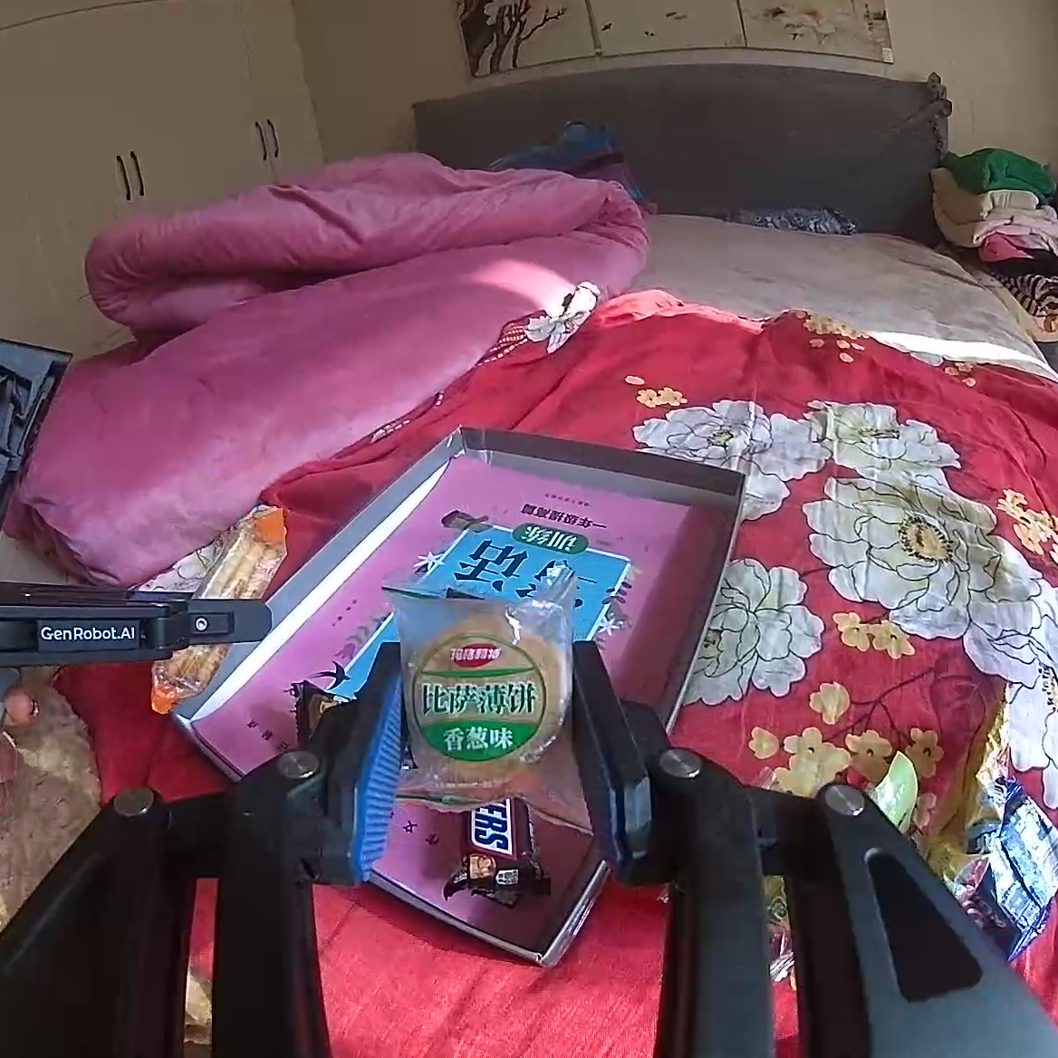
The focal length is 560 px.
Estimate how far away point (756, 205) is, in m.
1.566
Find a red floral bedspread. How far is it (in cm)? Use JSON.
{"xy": [947, 549], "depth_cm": 27.1}
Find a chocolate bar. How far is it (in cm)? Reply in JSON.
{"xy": [499, 868], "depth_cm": 18.2}
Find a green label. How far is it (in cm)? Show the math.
Position in the image: (540, 536)
Opposite edges: (513, 529), (585, 548)
Size in the image = sqrt((585 - 513)^2 + (548 - 529)^2) = 74 px
Physical size: about 5.0 cm
Depth = focal length * physical size / size in the image = 560 * 5.0 / 74 = 37.8 cm
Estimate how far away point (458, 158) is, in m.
2.031
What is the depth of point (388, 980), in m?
0.159
